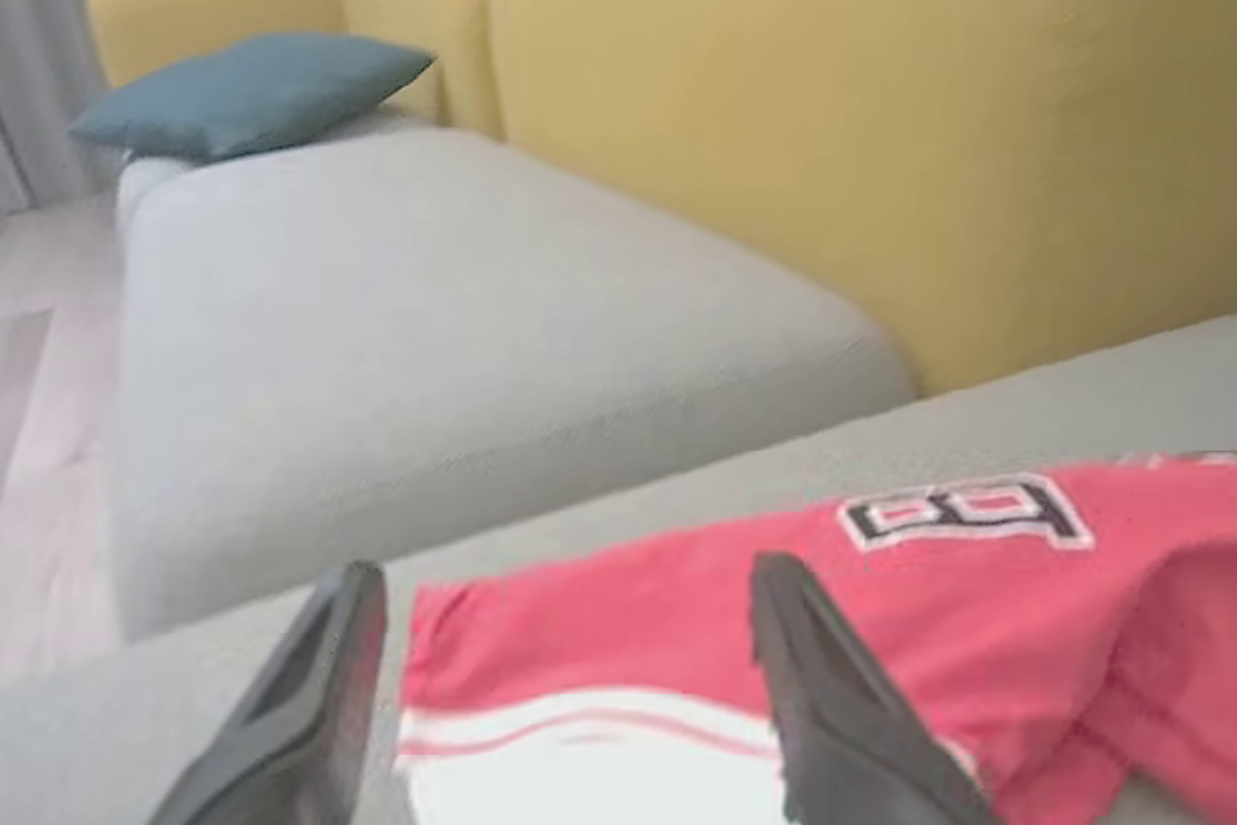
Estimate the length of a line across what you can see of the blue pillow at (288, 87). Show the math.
True span ≈ 65.0 cm
Opposite edges: (71, 131), (432, 59)
Span in the image = √((432 - 71)² + (131 - 59)²) = 368 px
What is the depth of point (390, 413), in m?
0.584
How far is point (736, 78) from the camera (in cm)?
84.5
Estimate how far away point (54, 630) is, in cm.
103.5
